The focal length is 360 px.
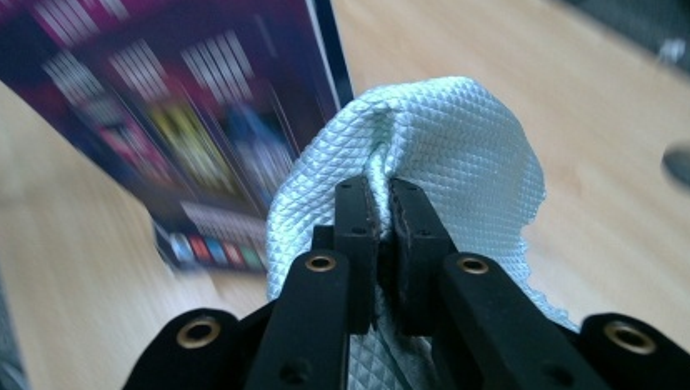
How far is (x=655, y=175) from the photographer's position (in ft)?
0.984

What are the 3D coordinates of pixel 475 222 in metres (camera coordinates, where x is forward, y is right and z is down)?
(0.148, 0.053, 0.011)

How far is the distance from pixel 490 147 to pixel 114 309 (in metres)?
0.293

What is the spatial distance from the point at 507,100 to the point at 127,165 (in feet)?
1.054

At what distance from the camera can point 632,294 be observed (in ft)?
0.846

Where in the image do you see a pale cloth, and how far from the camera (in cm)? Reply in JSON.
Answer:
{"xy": [435, 139], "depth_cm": 10.7}

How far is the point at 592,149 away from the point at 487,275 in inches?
12.44

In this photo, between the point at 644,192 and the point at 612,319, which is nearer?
the point at 612,319

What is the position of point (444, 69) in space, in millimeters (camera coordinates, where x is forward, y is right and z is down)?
(369, 101, -128)

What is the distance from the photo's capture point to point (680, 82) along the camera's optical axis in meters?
0.343

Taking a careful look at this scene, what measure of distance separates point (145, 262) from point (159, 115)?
16.8cm

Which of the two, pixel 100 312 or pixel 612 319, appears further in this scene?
pixel 100 312

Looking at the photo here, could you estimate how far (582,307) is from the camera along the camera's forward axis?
0.839ft

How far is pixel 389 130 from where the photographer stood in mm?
102

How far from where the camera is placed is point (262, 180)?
0.196 meters

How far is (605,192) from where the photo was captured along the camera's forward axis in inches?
11.64

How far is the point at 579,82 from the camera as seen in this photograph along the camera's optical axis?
35.0 centimetres

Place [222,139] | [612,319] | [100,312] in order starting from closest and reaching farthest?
[612,319], [222,139], [100,312]
